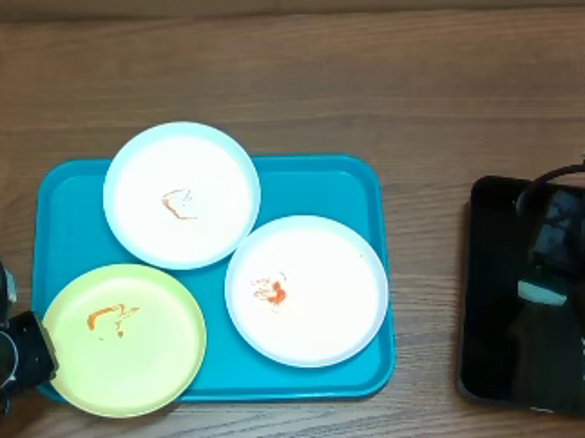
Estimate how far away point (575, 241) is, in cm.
74.2
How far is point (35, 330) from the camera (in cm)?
79.7
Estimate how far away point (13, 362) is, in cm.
77.3
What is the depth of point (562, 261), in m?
0.757
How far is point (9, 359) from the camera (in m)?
0.766
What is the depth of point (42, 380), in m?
0.810
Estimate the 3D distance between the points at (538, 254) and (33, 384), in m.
0.493
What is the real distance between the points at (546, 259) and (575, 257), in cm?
2.5
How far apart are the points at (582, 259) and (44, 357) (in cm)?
50.3
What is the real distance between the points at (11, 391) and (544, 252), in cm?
51.5
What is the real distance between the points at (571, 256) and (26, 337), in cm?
51.4
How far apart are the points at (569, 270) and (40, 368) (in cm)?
50.1
